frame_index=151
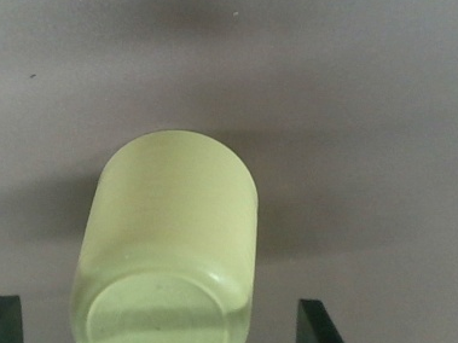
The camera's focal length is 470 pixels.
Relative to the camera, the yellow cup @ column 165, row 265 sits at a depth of 13.3 cm.
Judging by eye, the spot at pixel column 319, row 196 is 22.1 cm from the camera.
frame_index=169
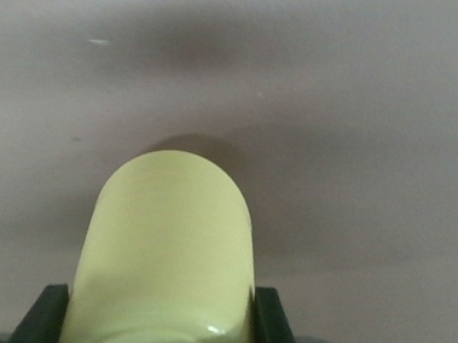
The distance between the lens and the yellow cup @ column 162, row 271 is 14.2 cm.
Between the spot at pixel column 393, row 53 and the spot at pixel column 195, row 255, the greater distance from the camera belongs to the spot at pixel column 393, row 53.
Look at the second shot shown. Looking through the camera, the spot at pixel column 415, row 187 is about 23.9 cm away.
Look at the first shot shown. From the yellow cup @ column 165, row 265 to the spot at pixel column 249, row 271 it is 3.0 cm.
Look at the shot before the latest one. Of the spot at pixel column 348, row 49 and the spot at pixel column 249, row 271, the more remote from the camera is the spot at pixel column 348, row 49.
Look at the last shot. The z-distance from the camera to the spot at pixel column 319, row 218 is 24.2 cm.
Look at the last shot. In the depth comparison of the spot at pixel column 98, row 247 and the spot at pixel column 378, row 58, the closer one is the spot at pixel column 98, row 247.
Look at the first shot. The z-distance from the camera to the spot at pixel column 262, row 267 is 23.5 cm.
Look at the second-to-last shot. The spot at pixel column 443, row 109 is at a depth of 20.8 cm.
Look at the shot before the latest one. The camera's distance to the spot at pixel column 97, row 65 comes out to 19.3 cm.
